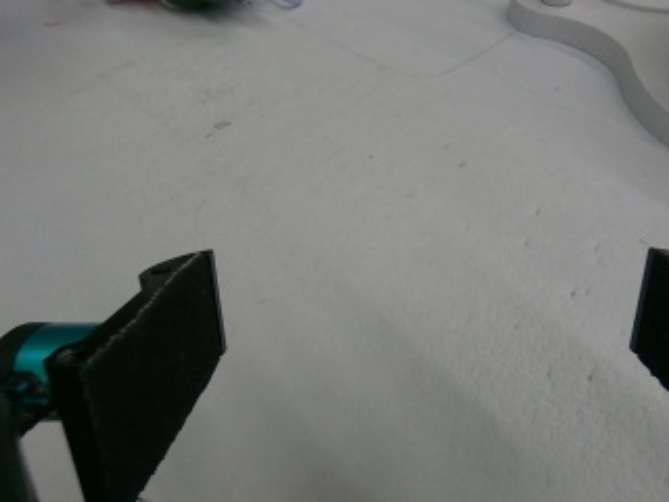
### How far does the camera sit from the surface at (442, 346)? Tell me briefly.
154 mm or so.

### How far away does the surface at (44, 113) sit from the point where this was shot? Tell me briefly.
Its depth is about 264 mm.

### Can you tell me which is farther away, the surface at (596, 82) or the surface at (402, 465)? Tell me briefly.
The surface at (596, 82) is more distant.

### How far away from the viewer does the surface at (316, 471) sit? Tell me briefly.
Roughly 133 mm from the viewpoint.

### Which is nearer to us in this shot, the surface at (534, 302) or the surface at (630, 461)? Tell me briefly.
The surface at (630, 461) is nearer.

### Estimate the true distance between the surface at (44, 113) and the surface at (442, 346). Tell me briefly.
Straight line: 249 mm.

